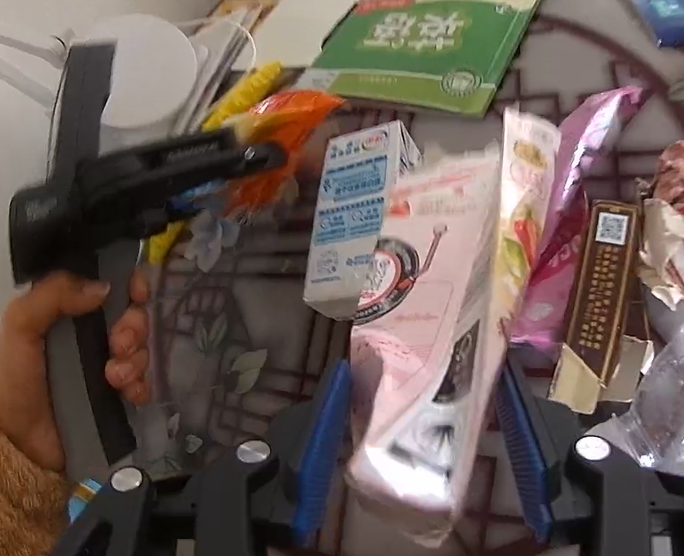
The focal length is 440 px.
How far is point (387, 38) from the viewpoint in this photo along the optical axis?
32.6 cm

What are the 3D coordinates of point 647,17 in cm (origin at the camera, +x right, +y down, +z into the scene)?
(20.4, -18.3, 20.9)

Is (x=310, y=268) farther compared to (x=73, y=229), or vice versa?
(x=310, y=268)

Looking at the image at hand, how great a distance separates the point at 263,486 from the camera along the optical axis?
7.7 centimetres

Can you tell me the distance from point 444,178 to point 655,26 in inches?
8.84

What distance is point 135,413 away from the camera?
193mm

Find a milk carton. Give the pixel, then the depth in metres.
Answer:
(355, 209), 0.236 metres

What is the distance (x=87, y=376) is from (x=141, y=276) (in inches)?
2.30

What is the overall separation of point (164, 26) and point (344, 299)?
43.8 centimetres

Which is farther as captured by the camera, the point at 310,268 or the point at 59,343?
the point at 310,268

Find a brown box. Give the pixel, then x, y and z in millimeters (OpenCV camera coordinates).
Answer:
(600, 301), at (98, 10, 147)

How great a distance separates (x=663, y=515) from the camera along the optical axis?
0.054m

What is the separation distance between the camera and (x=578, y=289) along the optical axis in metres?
0.153

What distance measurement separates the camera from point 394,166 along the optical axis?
23.2 cm

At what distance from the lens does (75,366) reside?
0.177 m

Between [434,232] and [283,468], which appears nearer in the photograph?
[283,468]

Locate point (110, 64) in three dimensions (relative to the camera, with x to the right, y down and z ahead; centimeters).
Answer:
(-12.7, -10.7, 18.7)

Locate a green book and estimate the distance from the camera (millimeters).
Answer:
(447, 23), 299 millimeters

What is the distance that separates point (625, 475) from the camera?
60mm

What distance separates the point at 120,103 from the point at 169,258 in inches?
7.39

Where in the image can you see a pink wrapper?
(568, 209)
